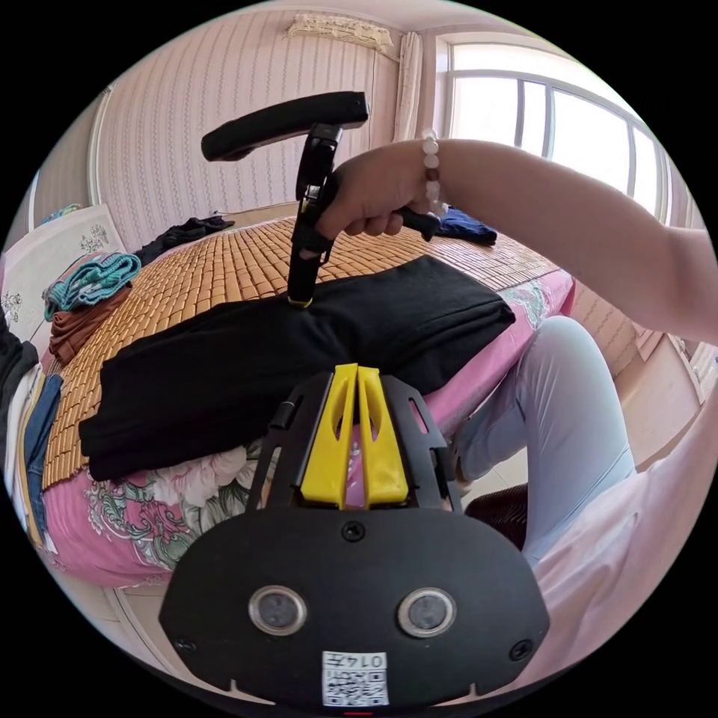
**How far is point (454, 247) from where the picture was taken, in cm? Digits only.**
60.6

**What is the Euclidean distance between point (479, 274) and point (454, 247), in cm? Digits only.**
24.0

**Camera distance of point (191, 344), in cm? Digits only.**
19.2

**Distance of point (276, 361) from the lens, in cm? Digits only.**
19.3

